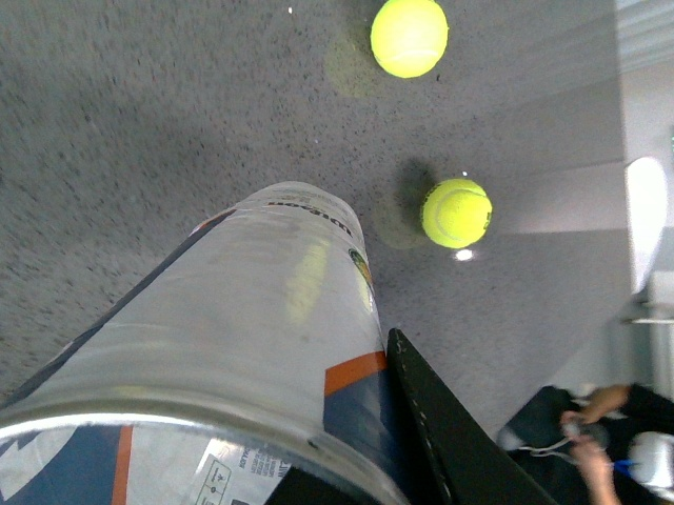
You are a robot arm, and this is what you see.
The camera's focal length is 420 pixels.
Seen from the camera, pixel (x=398, y=138) lies at a depth of 40.4cm.
The nearer to the camera, of pixel (x=169, y=285) and pixel (x=139, y=175), is pixel (x=169, y=285).
Measured from the camera, pixel (x=275, y=310) is 7.9cm away.
